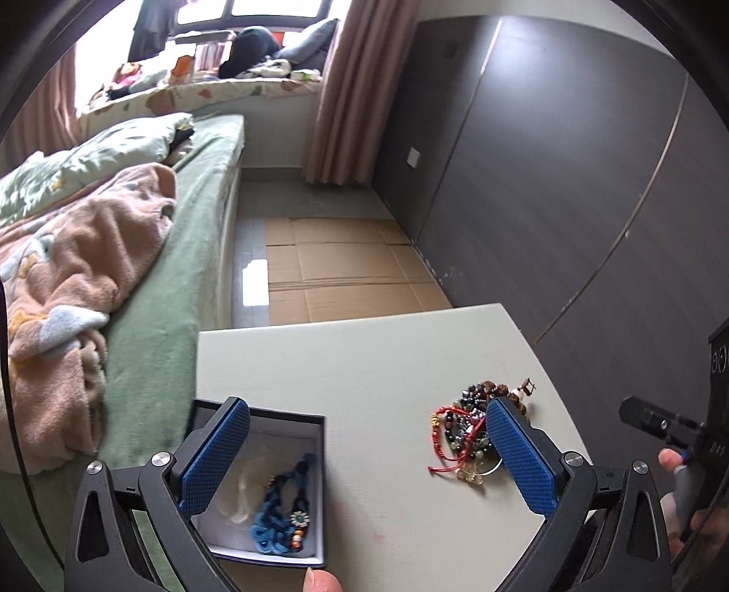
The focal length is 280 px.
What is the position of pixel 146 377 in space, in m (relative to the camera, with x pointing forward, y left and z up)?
(0.221, 0.228, -0.063)

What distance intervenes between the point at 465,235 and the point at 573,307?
503 mm

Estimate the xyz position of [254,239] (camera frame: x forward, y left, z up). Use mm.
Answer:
(1104, 482, 333)

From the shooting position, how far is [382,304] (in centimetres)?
101.1

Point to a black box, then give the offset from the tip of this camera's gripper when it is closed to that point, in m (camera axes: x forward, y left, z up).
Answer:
(319,478), offset (0.036, 0.032, -0.075)

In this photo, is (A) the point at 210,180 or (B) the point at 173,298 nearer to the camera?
(B) the point at 173,298

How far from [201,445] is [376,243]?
1.256m

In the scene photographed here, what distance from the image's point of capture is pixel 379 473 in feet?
0.743

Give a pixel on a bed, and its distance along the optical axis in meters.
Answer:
(192, 255), 0.359 meters

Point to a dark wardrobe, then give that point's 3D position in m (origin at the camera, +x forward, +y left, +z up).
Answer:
[570, 182], at (0.530, -0.536, 0.353)

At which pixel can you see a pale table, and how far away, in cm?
(365, 364), 30.2 cm

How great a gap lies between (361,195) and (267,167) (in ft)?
1.978

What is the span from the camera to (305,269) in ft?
3.434

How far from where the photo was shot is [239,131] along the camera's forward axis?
88.2 cm

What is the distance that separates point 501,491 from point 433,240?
1078mm

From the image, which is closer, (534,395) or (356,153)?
(534,395)

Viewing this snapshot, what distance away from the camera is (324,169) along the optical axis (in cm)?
141.5

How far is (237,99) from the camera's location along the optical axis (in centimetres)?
103.0

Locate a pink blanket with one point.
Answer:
(69, 283)

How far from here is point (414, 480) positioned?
0.227 m

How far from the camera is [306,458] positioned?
0.700 feet

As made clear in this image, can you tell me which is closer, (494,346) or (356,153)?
(494,346)

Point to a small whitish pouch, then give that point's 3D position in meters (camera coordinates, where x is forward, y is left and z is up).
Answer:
[244,487], at (0.181, 0.099, -0.138)
